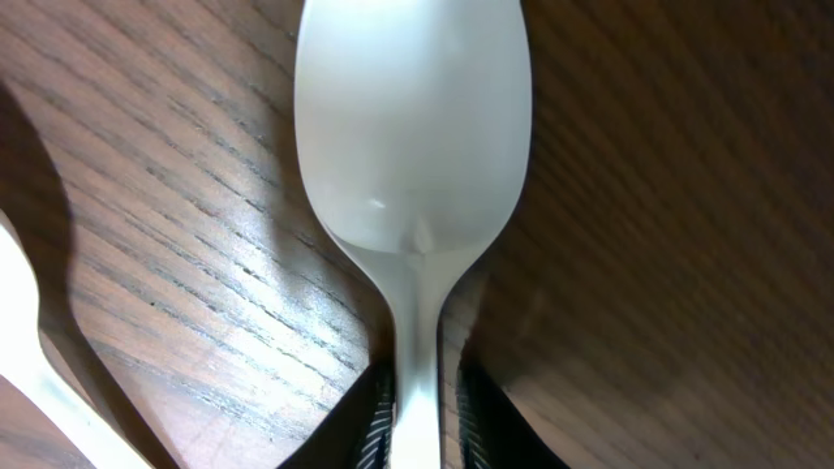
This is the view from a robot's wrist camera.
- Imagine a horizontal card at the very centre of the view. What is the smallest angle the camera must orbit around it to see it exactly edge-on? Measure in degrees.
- ~64 deg.
